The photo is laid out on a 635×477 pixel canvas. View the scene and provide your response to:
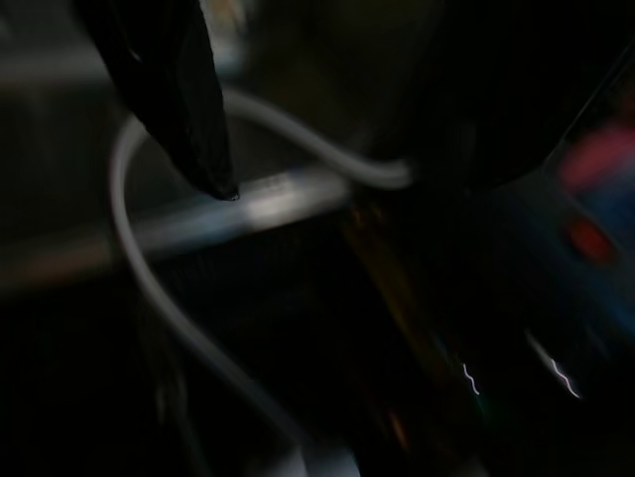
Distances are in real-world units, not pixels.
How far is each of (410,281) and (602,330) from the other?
0.209 metres

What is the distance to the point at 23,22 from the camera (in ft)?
1.155

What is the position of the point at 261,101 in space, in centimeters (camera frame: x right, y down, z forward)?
(-5.5, -14.8, 40.1)

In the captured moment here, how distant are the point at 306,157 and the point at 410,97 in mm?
126

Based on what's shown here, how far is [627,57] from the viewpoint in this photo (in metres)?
0.063

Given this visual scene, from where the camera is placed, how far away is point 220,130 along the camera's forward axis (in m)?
0.091

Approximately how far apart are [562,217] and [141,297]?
39.9cm

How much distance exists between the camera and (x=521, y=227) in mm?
367

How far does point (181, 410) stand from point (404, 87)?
1.156ft

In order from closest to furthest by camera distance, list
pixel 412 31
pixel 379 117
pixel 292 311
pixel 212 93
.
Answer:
pixel 212 93
pixel 412 31
pixel 379 117
pixel 292 311

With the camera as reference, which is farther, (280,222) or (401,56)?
(280,222)

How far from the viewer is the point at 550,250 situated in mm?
353

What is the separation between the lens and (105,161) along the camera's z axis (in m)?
0.376

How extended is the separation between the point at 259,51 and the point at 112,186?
0.228m

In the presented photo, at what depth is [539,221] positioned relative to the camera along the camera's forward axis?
0.365 m

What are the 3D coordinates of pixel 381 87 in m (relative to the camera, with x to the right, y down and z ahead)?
(0.063, -0.149, 0.369)

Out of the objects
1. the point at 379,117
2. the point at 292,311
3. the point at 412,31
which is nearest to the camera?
the point at 412,31

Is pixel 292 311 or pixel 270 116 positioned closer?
pixel 270 116

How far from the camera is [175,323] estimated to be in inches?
13.20

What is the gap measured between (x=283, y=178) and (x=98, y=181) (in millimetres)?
177

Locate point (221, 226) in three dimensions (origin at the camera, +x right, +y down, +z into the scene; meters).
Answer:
(-0.095, -0.021, 0.403)

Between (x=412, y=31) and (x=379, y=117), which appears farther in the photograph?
(x=379, y=117)

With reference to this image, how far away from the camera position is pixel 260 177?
1.353 ft
